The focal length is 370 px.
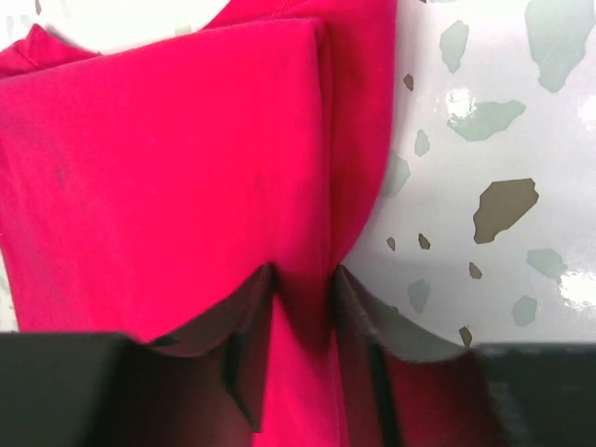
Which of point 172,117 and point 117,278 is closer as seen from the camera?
point 172,117

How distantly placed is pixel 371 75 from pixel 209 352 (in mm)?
95

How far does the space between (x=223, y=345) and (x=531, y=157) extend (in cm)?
10.3

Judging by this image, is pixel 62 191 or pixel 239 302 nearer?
pixel 239 302

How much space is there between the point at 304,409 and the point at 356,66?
13.3 cm

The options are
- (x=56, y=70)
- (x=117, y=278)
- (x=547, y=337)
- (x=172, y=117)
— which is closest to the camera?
(x=547, y=337)

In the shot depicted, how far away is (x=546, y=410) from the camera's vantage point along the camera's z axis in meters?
0.030

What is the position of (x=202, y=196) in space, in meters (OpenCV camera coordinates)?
(-0.042, -0.013, 0.149)

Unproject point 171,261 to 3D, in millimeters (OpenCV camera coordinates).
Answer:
(-61, 15, 168)

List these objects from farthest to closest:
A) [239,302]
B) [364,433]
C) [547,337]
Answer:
[547,337] → [239,302] → [364,433]

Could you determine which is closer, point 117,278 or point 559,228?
point 559,228

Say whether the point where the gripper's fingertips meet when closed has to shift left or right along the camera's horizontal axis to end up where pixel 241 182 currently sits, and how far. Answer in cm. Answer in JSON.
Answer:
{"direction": "left", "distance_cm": 2.3}

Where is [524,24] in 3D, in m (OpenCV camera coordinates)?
(0.062, -0.058, 0.102)

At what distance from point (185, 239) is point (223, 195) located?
0.104ft

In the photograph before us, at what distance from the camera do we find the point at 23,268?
0.233m

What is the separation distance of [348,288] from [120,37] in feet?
0.523

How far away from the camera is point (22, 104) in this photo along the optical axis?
182 millimetres

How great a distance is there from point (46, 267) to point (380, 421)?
0.760ft

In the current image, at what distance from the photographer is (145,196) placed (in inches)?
6.41

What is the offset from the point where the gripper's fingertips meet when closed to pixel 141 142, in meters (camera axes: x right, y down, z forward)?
(-0.068, -0.055, 0.004)

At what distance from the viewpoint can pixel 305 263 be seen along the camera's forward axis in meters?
0.131

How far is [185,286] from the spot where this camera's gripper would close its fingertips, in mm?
58

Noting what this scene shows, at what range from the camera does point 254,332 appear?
8.8cm

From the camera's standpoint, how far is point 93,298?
20.2 centimetres

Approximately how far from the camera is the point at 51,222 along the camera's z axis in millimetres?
205

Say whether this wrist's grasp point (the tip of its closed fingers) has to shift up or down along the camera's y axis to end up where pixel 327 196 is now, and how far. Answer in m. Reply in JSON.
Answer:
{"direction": "up", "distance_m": 0.029}

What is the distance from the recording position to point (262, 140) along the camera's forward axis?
0.127m
